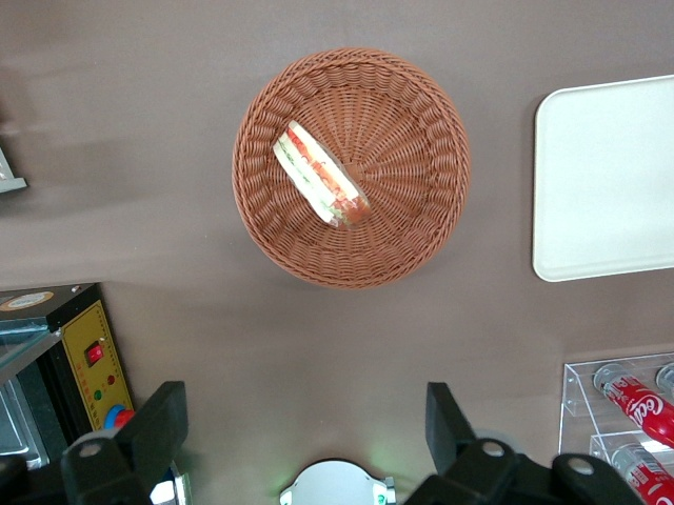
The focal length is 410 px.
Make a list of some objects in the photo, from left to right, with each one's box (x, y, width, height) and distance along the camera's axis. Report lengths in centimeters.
1. black yellow toaster machine: [0, 284, 133, 184], 49.8 cm
2. white tray: [0, 149, 27, 44], 53.5 cm
3. brown wicker basket: [233, 48, 237, 240], 52.5 cm
4. wrapped sandwich: [274, 121, 97, 107], 45.1 cm
5. white tray: [533, 76, 141, 206], 56.6 cm
6. clear plastic bin: [559, 352, 115, 120], 68.3 cm
7. red soda bottle: [594, 363, 80, 85], 55.5 cm
8. red soda bottle: [611, 443, 63, 62], 56.4 cm

